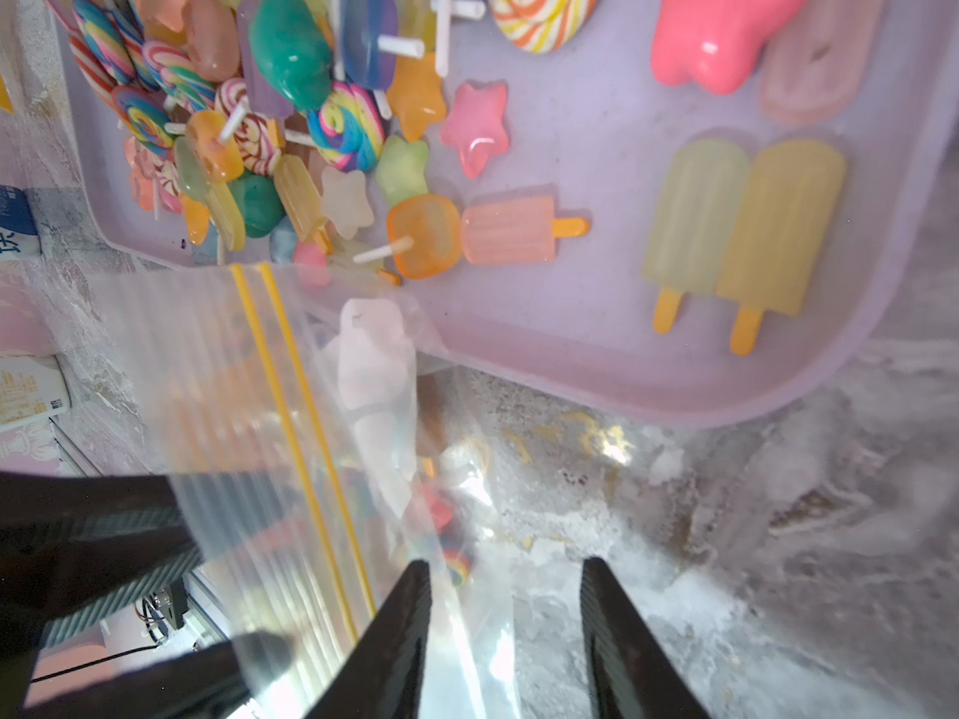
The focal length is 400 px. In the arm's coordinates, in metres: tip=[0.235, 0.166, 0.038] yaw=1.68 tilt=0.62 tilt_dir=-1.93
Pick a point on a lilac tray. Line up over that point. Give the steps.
Lilac tray: at (549, 325)
Going straight down, the gripper lands at: (558, 515)
Gap right in the image ≈ -0.002 m
Gap up in the image ≈ 0.054 m
Image right, in the arm's axes = (cos(yaw), sin(yaw)) = (cos(1.68), sin(1.68)) = (-0.109, 0.994)
Image up, in the arm's axes = (-sin(yaw), cos(yaw)) = (-0.994, -0.109)
Move = gap right * image right + gap up * image up = -0.002 * (-0.109, 0.994) + 0.054 * (-0.994, -0.109) = (-0.053, -0.008) m
New position = tip + move = (0.235, 0.166) + (-0.053, -0.008) = (0.182, 0.158) m
Distance to move = sqrt((-0.053)^2 + (-0.008)^2) = 0.054 m
Lined up before moving (within 0.02 m)? 0.054 >= 0.02, so no
